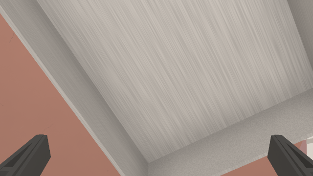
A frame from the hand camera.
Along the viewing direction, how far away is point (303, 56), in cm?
About 27.5 cm

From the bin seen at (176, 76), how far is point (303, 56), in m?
About 0.126 m

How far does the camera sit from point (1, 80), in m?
About 0.288 m

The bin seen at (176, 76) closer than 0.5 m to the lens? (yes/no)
Yes

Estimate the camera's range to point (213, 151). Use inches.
About 11.1 in

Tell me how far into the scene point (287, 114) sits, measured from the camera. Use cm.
About 27.2 cm

